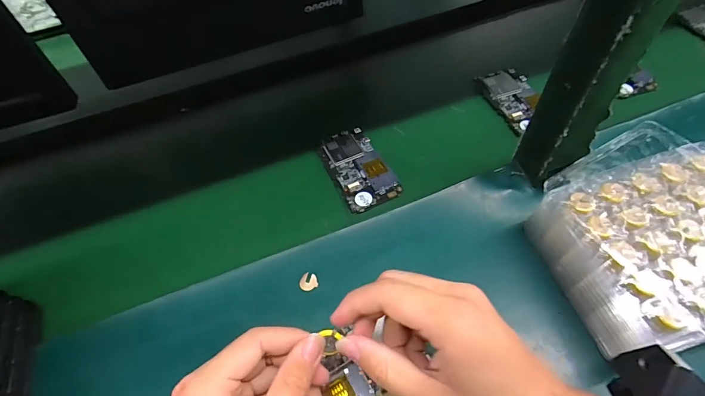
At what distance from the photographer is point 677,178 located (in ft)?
1.051

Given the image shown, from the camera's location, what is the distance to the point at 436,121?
0.507 m

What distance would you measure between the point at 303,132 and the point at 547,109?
18.35 inches

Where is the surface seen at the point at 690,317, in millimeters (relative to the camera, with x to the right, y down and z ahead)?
(234, 83, 254)

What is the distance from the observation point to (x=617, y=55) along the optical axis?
0.269 m

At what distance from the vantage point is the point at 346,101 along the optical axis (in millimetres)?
709

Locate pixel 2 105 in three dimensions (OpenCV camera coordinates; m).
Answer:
(-0.403, -0.106, 0.424)

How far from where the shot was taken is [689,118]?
44.9 cm

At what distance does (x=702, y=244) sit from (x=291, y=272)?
1.126ft

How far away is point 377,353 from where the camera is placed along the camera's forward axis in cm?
22.2

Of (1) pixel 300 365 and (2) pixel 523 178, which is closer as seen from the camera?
(1) pixel 300 365

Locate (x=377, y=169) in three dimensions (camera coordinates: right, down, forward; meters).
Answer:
(0.030, -0.035, 0.446)

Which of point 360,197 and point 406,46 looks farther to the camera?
point 406,46

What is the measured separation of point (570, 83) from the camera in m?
0.307

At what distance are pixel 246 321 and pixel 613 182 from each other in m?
0.359

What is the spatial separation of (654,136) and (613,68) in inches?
4.38

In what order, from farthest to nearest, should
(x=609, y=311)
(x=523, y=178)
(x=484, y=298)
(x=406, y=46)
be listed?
(x=406, y=46) → (x=523, y=178) → (x=609, y=311) → (x=484, y=298)

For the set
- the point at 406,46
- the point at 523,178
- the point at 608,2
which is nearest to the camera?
the point at 608,2

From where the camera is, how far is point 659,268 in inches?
10.88

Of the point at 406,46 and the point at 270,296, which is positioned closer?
the point at 270,296

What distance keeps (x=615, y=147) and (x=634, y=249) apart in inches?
4.17

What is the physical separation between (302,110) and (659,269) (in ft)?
1.866

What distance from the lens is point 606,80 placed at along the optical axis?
29.1 centimetres
